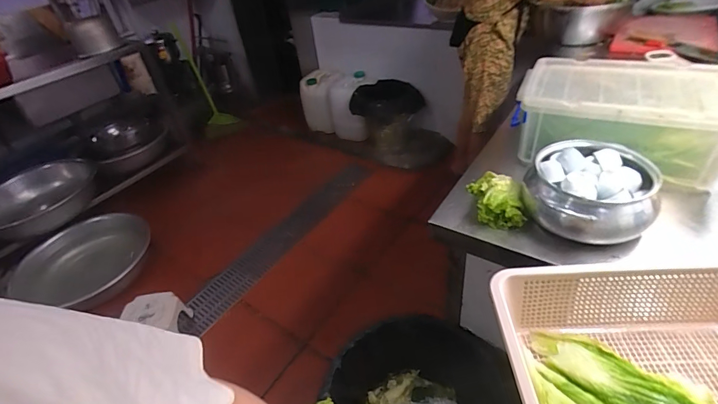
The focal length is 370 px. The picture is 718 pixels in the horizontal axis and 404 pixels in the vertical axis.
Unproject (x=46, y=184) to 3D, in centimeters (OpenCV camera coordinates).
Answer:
(-150.2, -8.5, 180.1)

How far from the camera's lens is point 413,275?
161.1 cm

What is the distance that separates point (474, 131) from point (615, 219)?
44.62 inches

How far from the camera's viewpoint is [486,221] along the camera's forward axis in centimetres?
72.9

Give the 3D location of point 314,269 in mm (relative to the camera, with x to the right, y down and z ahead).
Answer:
(-208, 314, 1749)

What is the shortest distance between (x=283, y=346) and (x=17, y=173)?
59.33 inches

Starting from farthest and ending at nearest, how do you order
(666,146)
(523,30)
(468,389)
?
(523,30) > (468,389) > (666,146)

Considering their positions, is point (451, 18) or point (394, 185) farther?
point (394, 185)

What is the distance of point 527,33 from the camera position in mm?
1379

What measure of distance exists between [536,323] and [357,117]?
1.871m

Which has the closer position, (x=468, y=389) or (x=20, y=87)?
(x=468, y=389)

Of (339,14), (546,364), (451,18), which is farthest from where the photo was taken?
(339,14)

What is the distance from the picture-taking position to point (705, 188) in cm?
70.1

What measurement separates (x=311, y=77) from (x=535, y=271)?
80.46 inches

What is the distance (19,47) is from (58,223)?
854 mm

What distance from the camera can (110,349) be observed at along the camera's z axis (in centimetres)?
24.7

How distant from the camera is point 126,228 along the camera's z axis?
6.057 feet

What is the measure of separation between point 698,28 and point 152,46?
2444 mm

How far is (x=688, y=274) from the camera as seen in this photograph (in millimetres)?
459

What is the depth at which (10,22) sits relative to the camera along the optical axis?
1736 mm

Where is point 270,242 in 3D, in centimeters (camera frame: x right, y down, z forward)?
(-46.8, 21.6, 197.2)

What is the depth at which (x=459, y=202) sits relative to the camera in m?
0.800
